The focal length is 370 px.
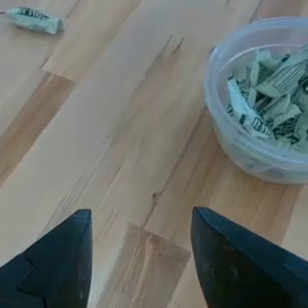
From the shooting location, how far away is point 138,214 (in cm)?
23.1

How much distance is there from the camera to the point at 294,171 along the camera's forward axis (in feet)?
0.644

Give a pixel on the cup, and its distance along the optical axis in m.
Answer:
[307, 100], 0.215 m

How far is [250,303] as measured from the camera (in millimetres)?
74

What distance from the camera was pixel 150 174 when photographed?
0.804ft

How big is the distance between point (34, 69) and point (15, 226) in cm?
13.7

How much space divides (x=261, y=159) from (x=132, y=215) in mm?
83

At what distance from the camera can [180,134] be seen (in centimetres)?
26.2

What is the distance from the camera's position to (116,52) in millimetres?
304

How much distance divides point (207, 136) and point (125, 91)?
0.072 meters

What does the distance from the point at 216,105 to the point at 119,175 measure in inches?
3.15

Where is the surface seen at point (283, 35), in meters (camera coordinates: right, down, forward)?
(0.081, -0.075, 0.244)

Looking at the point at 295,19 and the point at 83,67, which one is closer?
the point at 295,19

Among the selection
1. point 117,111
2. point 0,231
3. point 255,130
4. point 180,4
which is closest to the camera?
point 255,130

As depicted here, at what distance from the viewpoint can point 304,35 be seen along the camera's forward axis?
24.3 centimetres

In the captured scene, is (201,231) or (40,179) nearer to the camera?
(201,231)

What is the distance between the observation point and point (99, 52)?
30.5 centimetres

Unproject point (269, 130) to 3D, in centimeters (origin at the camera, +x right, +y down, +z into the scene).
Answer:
(5.8, -1.2, 19.8)
